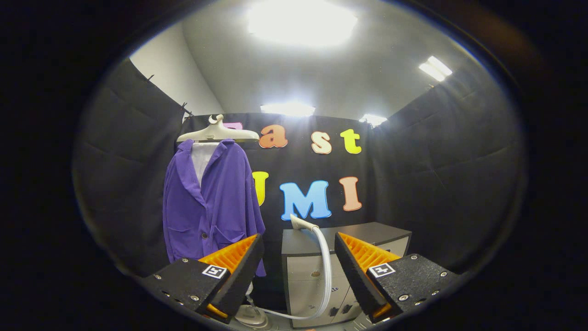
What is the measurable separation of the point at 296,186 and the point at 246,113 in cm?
86.5

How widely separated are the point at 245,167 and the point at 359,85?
8.873 ft

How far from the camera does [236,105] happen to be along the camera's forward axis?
2818mm

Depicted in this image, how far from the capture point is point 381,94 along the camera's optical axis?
88.35 inches

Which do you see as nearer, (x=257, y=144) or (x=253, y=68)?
(x=257, y=144)

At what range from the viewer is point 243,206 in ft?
1.499

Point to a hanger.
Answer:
[217,133]

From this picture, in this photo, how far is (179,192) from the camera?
1.338 ft

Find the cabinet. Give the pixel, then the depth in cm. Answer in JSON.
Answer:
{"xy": [367, 232], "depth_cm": 58.6}

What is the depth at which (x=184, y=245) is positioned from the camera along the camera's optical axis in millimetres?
355

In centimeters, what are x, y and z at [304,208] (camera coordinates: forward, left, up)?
(101.9, -4.3, -30.0)

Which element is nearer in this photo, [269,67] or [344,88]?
[269,67]

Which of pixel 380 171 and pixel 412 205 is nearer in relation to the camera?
pixel 412 205

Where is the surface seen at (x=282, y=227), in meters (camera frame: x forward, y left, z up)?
(0.966, 0.112, -0.440)

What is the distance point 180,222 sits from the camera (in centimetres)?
38.0

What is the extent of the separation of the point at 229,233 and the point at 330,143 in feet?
3.445

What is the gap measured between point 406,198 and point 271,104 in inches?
120.49

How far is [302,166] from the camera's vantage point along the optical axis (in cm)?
112.0

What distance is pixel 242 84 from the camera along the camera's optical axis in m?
2.171
